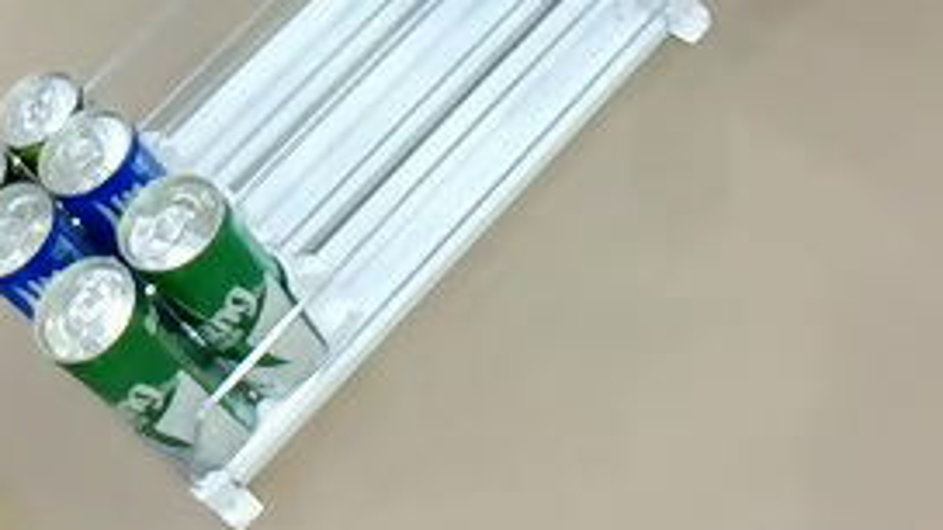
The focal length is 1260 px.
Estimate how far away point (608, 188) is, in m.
0.656
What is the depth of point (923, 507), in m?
0.513
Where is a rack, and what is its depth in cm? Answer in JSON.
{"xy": [390, 57], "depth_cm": 75.1}
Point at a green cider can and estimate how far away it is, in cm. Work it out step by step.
Pixel: (182, 230)
Edge pixels: (184, 320), (261, 251)
Apparent size = √((261 − 184)² + (320 − 251)²) = 103 px
True size ≈ 4.7 cm
Depth = focal length × true size ÷ apparent size = 1260 × 4.7 ÷ 103 = 57.5 cm
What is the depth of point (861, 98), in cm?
63.6
